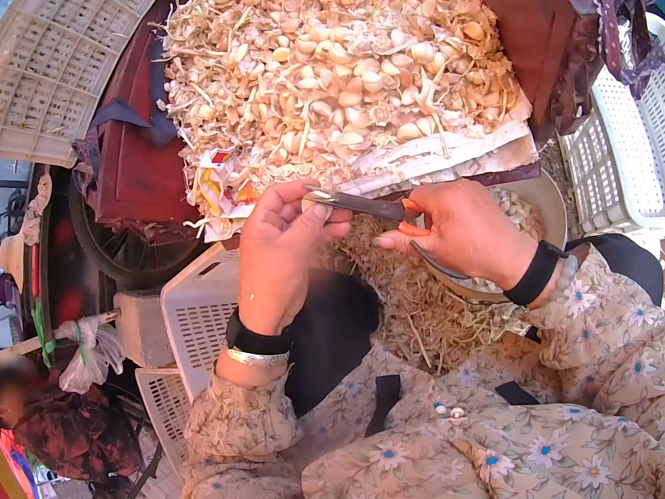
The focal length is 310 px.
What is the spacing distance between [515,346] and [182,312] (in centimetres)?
79.1

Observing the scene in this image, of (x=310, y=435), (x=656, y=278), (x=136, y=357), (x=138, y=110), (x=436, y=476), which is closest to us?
(x=436, y=476)

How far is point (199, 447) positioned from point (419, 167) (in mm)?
382

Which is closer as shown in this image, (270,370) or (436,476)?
(436,476)

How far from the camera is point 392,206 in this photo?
269mm

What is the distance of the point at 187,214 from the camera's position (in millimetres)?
460

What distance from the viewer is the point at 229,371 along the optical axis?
0.793ft

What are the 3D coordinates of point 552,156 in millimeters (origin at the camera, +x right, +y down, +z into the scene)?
(563, -261, 622)

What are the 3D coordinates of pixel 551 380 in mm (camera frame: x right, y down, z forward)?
(228, 137, 240)

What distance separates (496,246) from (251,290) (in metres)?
0.202

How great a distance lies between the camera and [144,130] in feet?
1.283

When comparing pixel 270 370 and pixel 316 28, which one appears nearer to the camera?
pixel 270 370

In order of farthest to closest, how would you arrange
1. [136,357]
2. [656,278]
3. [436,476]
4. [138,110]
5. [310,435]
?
[136,357], [138,110], [310,435], [656,278], [436,476]

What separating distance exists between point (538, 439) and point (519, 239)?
0.555 ft

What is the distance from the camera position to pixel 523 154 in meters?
0.274

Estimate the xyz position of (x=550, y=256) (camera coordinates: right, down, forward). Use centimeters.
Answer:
(18.2, 0.2, 21.0)

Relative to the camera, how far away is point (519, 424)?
17.4 cm

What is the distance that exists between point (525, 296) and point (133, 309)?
0.841 metres

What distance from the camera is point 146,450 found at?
107.6 cm

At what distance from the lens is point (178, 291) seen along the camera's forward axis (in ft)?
2.553

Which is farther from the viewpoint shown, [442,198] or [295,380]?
[295,380]

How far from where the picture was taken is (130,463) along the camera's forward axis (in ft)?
2.394

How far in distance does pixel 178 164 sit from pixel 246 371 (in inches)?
14.84
